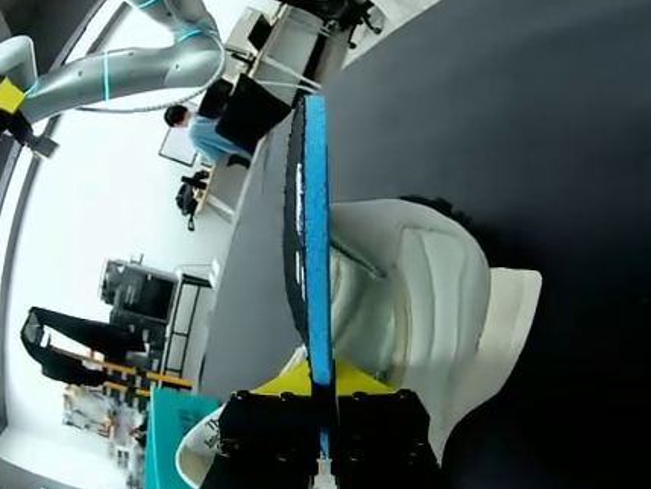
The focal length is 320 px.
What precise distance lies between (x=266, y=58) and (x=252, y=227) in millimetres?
2594

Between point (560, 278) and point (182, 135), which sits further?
point (182, 135)

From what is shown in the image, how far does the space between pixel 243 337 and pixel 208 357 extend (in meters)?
0.266

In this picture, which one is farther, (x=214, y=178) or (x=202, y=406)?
(x=214, y=178)

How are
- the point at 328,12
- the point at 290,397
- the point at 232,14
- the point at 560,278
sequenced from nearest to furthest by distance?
the point at 290,397 < the point at 560,278 < the point at 328,12 < the point at 232,14

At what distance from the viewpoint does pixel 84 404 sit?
2264 mm

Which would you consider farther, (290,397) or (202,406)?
(202,406)

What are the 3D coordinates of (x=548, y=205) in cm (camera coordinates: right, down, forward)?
(12.9, -2.2, 15.2)

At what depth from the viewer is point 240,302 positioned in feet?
1.986

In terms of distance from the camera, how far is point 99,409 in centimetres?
233.9

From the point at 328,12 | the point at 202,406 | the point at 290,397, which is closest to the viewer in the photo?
the point at 290,397

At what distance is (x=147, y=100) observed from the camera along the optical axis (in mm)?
2528

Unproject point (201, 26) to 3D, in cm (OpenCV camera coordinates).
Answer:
(-23.2, -40.4, 46.3)

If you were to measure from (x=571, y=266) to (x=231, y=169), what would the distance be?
2601 millimetres

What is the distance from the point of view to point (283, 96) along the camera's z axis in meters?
3.176

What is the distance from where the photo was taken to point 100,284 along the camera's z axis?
2.173 m

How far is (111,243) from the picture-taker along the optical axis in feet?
8.075

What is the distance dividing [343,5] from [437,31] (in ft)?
8.118

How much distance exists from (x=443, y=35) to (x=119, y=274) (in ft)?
8.757

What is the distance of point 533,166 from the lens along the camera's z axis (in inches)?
6.54

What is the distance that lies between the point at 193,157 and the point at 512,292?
305.6 centimetres

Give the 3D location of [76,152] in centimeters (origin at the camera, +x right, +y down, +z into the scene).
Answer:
(-235.2, -85.5, 226.5)

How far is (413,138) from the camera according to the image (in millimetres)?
283
